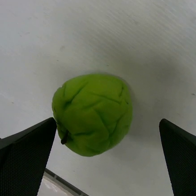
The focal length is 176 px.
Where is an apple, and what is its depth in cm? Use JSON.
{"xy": [92, 114], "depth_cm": 13.1}
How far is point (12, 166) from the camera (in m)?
0.087
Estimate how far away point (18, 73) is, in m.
0.202
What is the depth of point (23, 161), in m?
0.098
